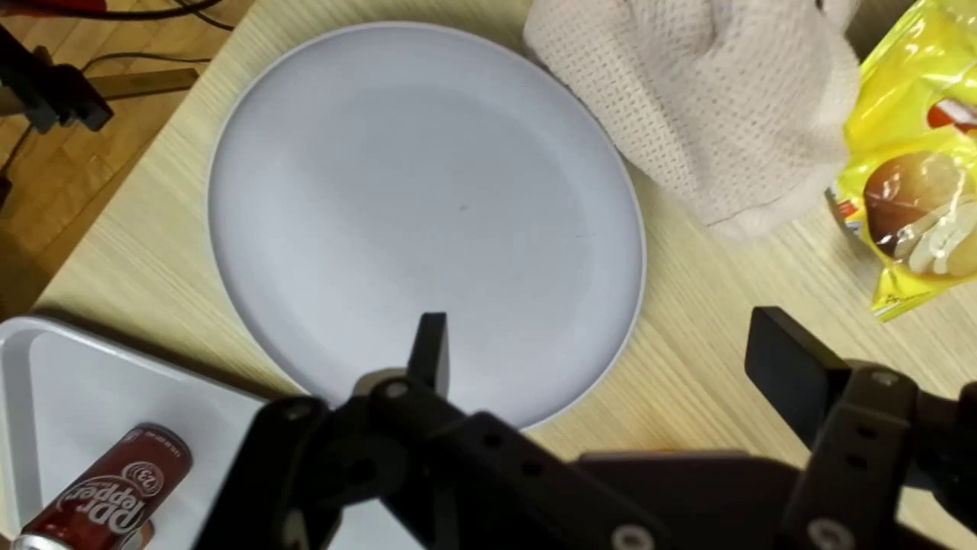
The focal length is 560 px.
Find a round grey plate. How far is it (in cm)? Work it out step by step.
Position in the image: (427, 192)
Edges: (207, 191), (646, 250)
Size in pixels = √((646 − 207)² + (250 − 191)²) = 443 px
Actual size ≈ 26.3 cm
Distance from the camera = focal length × actual size ÷ size in pixels = 560 × 26.3 ÷ 443 = 33.2 cm
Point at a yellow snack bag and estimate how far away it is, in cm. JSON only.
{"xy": [916, 183], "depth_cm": 25.3}
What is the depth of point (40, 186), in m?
1.222
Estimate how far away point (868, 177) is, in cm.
26.1
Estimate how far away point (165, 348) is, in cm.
40.6
